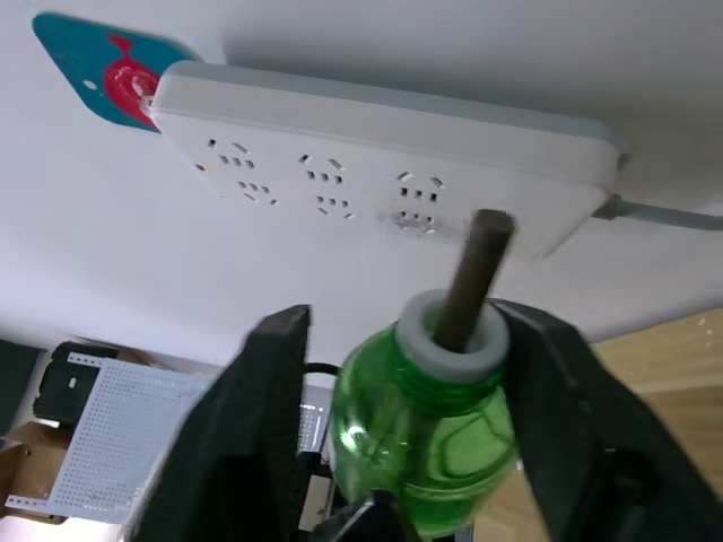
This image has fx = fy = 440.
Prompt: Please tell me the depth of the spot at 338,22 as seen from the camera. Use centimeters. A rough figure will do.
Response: 16 cm

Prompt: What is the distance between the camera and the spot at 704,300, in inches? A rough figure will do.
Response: 12 in

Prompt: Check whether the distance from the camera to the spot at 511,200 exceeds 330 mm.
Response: No

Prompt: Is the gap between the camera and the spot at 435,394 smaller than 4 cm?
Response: No

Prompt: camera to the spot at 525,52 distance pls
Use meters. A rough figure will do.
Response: 0.16 m

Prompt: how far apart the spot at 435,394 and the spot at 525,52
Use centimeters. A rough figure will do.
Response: 13 cm

